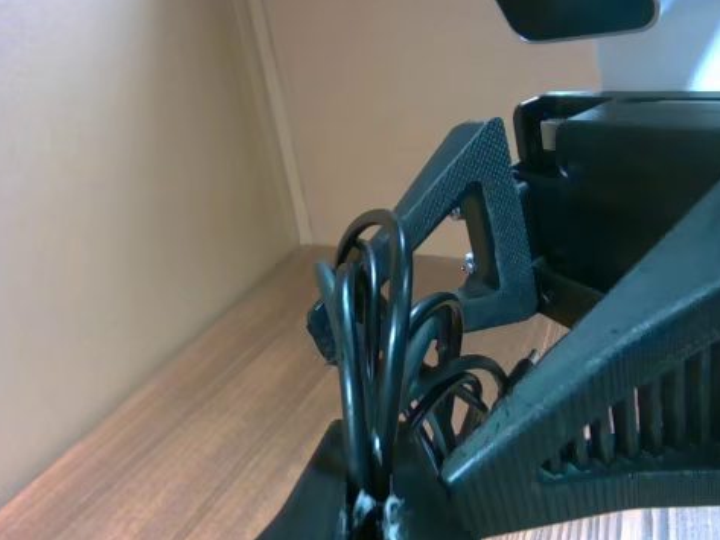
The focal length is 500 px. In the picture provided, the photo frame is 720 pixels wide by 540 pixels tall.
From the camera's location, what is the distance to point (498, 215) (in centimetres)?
14.6

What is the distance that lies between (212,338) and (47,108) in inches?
15.18

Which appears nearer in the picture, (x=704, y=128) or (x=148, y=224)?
(x=704, y=128)

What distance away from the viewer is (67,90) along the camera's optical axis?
0.592 metres

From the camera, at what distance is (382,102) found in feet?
2.657

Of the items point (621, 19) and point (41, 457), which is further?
point (41, 457)

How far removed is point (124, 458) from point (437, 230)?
0.595 m

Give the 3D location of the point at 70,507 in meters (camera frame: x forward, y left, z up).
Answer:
(0.542, 0.316, -0.260)

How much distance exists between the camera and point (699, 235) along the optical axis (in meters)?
0.074

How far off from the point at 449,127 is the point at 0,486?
756 mm

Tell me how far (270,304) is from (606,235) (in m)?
0.756

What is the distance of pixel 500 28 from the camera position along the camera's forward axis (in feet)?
2.202

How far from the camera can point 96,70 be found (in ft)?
2.038

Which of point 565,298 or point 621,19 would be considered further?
point 565,298

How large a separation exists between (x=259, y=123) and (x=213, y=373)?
1.474 ft

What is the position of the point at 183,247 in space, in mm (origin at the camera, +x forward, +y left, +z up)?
(770, 272, 35)

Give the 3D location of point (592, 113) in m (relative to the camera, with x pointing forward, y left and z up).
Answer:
(0.124, -0.060, 0.040)

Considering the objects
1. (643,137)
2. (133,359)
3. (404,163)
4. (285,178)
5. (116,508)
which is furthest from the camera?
(285,178)

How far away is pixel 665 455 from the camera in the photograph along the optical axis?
0.283ft

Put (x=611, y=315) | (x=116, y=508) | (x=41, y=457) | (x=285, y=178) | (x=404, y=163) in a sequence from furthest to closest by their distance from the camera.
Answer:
(x=285, y=178) → (x=404, y=163) → (x=41, y=457) → (x=116, y=508) → (x=611, y=315)

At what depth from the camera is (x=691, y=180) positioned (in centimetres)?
10.1

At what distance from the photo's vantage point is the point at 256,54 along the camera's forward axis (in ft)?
2.831

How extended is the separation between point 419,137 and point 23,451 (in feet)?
2.276
